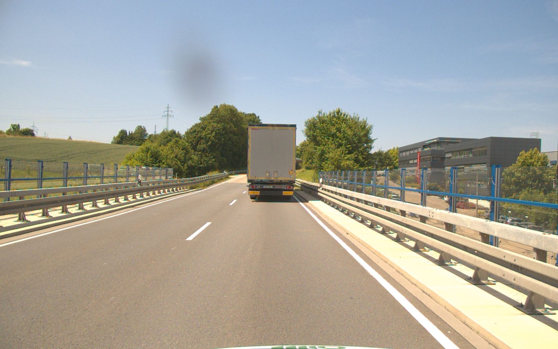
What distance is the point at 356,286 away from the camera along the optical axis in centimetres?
625

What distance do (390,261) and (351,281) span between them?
1.70 metres

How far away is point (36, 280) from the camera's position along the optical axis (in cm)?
647

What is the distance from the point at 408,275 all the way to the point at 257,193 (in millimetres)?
17559

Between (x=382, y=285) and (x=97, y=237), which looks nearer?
(x=382, y=285)

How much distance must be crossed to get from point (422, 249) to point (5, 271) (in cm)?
699

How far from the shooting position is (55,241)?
10076 millimetres

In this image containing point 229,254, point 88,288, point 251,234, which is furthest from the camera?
point 251,234

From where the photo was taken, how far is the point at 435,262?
7.72 metres

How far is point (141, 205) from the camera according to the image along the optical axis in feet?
69.2

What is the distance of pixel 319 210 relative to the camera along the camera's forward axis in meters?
19.7

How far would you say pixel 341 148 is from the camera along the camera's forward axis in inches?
2096

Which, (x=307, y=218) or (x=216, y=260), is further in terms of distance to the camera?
(x=307, y=218)

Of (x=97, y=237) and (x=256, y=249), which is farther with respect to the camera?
(x=97, y=237)

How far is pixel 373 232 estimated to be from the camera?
456 inches

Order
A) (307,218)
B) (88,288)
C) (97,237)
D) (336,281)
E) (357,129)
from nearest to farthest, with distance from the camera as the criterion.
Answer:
(88,288)
(336,281)
(97,237)
(307,218)
(357,129)

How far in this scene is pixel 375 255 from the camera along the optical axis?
29.0 feet

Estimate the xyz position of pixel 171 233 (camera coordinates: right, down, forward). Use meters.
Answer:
(-2.77, 1.46, 11.62)

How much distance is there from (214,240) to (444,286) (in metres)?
5.91

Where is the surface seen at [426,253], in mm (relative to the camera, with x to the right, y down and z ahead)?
(2566, 1408, 8444)

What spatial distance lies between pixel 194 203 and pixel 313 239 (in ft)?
43.1

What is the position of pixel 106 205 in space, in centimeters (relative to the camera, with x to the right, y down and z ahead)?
(-707, 130, 1877)

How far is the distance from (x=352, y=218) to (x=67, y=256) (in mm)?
9098
